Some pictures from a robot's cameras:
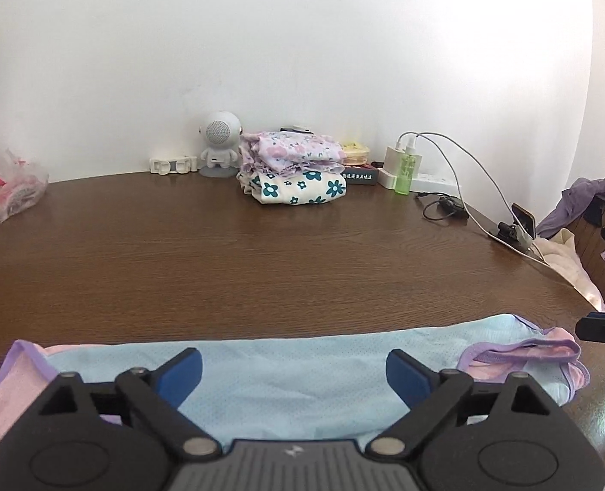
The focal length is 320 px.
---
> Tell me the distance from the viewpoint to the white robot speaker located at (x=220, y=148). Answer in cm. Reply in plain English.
Seen from the camera, the white robot speaker located at (x=220, y=148) lies at a depth of 60.8 centimetres.
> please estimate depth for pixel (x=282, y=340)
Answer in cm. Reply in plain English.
Pixel (x=282, y=340) is at a depth of 24.5 centimetres.
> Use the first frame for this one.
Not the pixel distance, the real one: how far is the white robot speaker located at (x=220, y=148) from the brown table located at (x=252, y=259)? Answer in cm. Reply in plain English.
The distance of the white robot speaker located at (x=220, y=148) from the brown table located at (x=252, y=259) is about 34.7 centimetres.
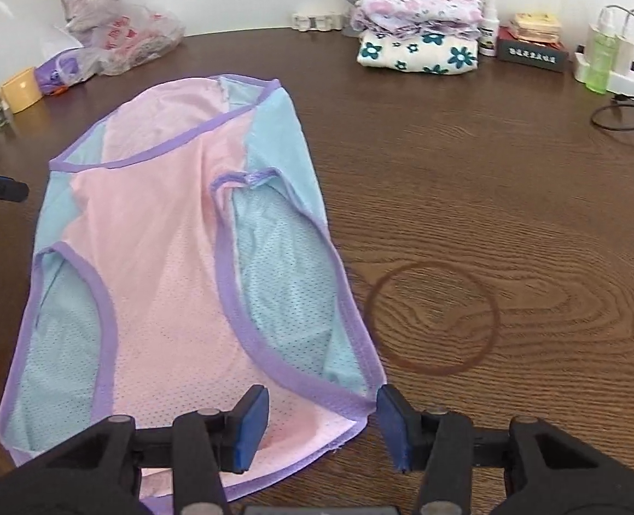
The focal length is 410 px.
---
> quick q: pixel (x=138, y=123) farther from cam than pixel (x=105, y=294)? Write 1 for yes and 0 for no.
1
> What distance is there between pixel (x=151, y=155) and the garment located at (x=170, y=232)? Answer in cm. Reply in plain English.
The Euclidean distance from pixel (x=151, y=155) to the garment located at (x=170, y=232) measures 13.5 centimetres.
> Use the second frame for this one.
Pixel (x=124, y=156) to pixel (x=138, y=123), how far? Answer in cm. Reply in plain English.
The vector from pixel (x=124, y=156) to pixel (x=138, y=123) has a length of 8.6 centimetres.
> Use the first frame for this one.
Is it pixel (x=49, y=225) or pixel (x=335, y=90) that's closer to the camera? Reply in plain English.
Comparing how far pixel (x=49, y=225) and pixel (x=335, y=90) are from the camera, the nearer is pixel (x=49, y=225).
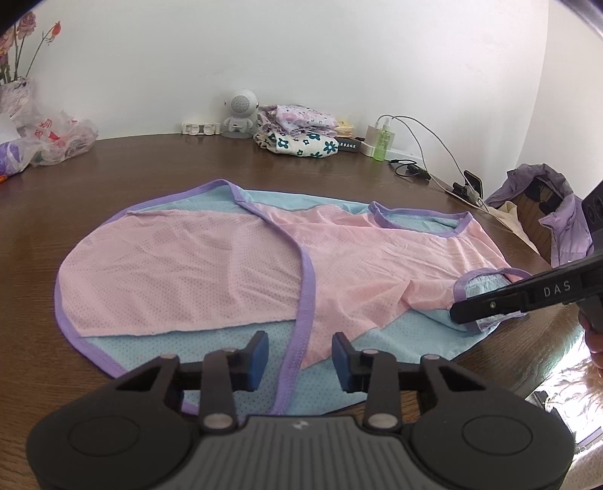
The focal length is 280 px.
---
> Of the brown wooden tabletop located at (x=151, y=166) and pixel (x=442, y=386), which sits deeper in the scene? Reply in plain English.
Of the brown wooden tabletop located at (x=151, y=166) and pixel (x=442, y=386), the one farther from the camera is the brown wooden tabletop located at (x=151, y=166).
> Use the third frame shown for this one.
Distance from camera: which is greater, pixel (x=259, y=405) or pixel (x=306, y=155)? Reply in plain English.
Of pixel (x=259, y=405) and pixel (x=306, y=155), the camera is farther from pixel (x=306, y=155).
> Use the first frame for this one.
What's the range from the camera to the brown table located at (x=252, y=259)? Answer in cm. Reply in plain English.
Measured from the camera, the brown table located at (x=252, y=259) is 35.6 centimetres away.
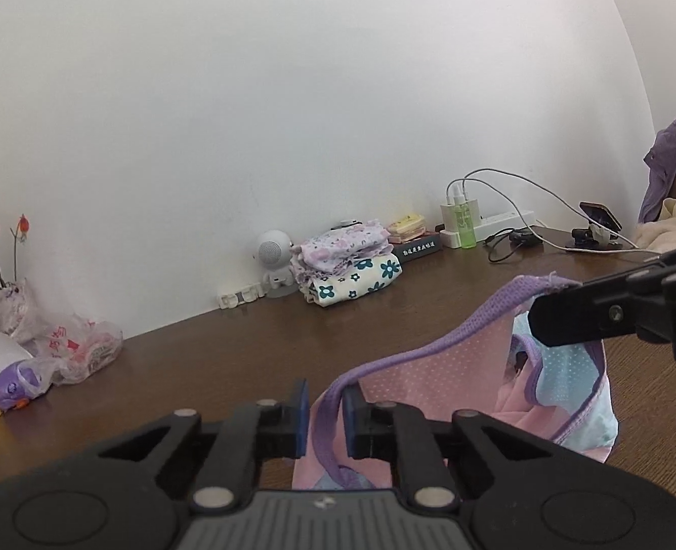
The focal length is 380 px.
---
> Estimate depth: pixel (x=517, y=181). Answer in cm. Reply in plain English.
From the lens, pixel (x=517, y=181) is about 85.2 centimetres away.
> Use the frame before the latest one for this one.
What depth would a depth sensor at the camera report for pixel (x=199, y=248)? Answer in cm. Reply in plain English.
From the look of it, pixel (x=199, y=248) is 23.6 centimetres from the camera.
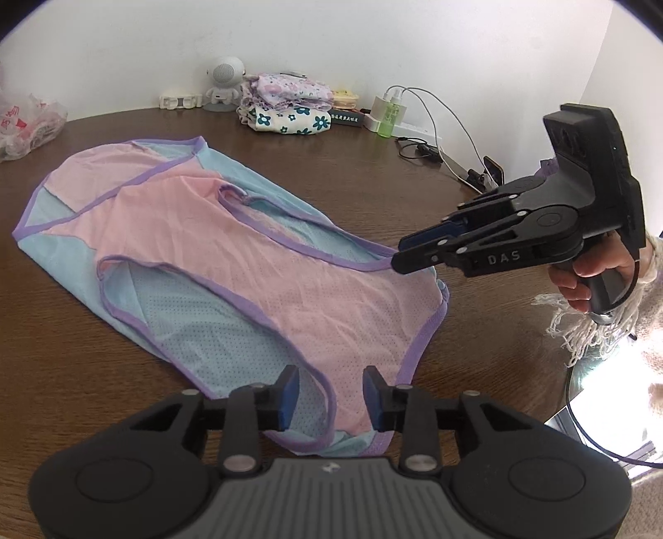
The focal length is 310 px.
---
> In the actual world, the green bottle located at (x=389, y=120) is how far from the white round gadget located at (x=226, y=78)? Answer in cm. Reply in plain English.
The Euclidean distance from the green bottle located at (x=389, y=120) to the white round gadget located at (x=226, y=78) measures 38.7 centimetres.
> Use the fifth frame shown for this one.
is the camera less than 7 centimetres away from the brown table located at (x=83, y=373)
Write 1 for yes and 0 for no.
0
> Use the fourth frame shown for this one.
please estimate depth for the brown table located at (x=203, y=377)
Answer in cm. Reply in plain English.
The z-distance from the camera to the brown table located at (x=203, y=377) is 47.3 centimetres.
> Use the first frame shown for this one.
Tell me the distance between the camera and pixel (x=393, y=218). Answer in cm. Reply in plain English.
The image puts pixel (x=393, y=218) at a depth of 52.2 centimetres.
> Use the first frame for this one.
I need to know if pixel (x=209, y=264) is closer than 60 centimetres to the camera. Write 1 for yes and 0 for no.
1
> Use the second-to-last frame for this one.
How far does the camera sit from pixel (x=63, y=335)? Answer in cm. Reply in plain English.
The range from the camera to pixel (x=63, y=335) is 69.0 centimetres.
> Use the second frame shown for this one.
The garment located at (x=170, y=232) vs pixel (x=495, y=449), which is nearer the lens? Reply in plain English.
The garment located at (x=170, y=232) and pixel (x=495, y=449) differ in depth, and the closer of them is pixel (x=495, y=449).
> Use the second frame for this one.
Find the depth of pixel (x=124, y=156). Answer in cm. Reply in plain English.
The distance from the camera to pixel (x=124, y=156) comes out to 39.7 centimetres.
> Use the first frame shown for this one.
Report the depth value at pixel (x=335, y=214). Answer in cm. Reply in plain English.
Pixel (x=335, y=214) sits 50.2 centimetres from the camera.
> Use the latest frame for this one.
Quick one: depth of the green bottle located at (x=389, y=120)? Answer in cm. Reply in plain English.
The image puts the green bottle located at (x=389, y=120) at a depth of 63.5 centimetres.
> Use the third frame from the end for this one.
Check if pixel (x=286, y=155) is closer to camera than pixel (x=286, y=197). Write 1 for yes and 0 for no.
0
